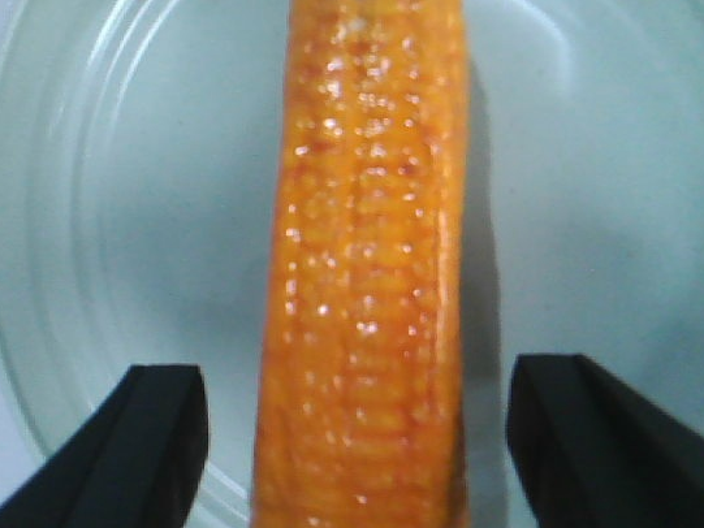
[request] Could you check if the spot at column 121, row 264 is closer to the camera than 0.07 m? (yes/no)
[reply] No
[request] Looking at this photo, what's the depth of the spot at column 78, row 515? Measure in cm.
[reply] Relative to the camera, the spot at column 78, row 515 sits at a depth of 7.6 cm.
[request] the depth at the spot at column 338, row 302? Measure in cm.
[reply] The depth of the spot at column 338, row 302 is 11.5 cm.
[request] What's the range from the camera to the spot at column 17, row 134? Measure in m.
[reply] The estimated depth of the spot at column 17, row 134 from the camera is 0.164 m.
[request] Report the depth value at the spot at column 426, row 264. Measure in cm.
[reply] Along the camera's viewing axis, the spot at column 426, row 264 is 11.4 cm out.
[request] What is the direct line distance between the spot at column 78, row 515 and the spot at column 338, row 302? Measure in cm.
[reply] Between the spot at column 78, row 515 and the spot at column 338, row 302, the distance is 5.4 cm.
